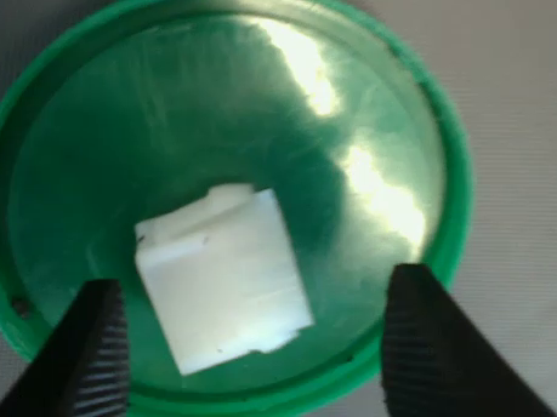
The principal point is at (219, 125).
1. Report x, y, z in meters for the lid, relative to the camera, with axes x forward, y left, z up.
[0.124, 0.010, 0.002]
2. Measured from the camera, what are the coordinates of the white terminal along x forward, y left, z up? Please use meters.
[0.126, -0.001, -0.026]
